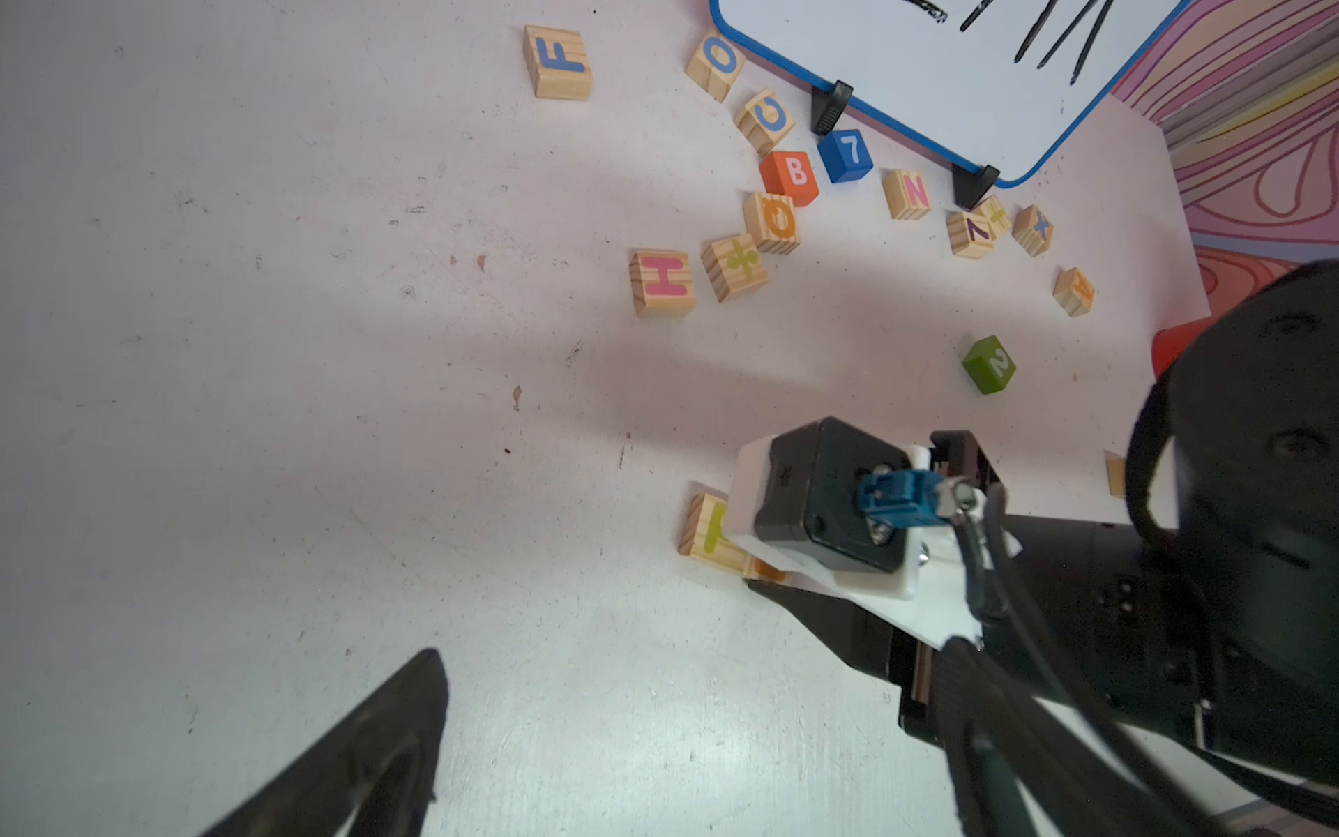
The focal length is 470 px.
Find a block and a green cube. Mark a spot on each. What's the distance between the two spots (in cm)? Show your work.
Block: at (555, 50), depth ≈ 24.6 cm
Green cube: at (987, 361), depth ≈ 34.1 cm
Offset in the image plane ≈ 32.5 cm
Depth offset = 34.1 - 24.6 = 9.5 cm
Distance = √(offset in the image plane² + depth offset²) = √(32.5² + 9.5²) = 33.9 cm
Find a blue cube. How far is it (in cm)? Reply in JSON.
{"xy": [844, 152], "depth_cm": 32.3}
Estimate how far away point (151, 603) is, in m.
0.155
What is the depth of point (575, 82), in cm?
25.0
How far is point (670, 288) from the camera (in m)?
0.245
